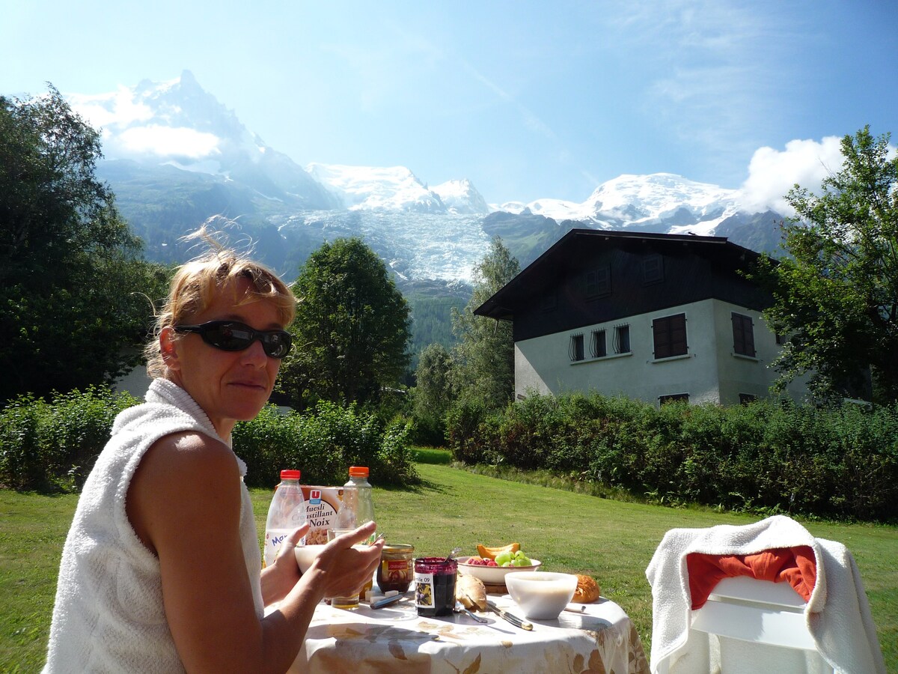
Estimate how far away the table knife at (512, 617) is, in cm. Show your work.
Edges: (486, 604), (532, 630)
Physical span parallel to the image plane: about 17.7 cm
Span in the image = sqrt((532 - 486)^2 + (630 - 604)^2) = 53 px
Focal length: about 630 px
Depth = focal length * physical span / span in the image = 630 * 17.7 / 53 = 210.4 cm
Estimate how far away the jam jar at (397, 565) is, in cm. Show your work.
Edges: (398, 543), (398, 592)
Physical span parallel to the image plane: about 19.1 cm
Span in the image = 592 - 543 = 49 px
Depth = focal length * physical span / span in the image = 630 * 19.1 / 49 = 245.6 cm
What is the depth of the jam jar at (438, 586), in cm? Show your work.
Edges: (435, 557), (435, 616)
Physical span parallel to the image plane: about 20.4 cm
Span in the image = 616 - 557 = 59 px
Depth = focal length * physical span / span in the image = 630 * 20.4 / 59 = 217.8 cm
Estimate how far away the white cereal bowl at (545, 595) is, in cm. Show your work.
Edges: (505, 584), (577, 584)
Physical span parallel to the image plane: about 24.2 cm
Span in the image = 577 - 505 = 72 px
Depth = focal length * physical span / span in the image = 630 * 24.2 / 72 = 211.8 cm
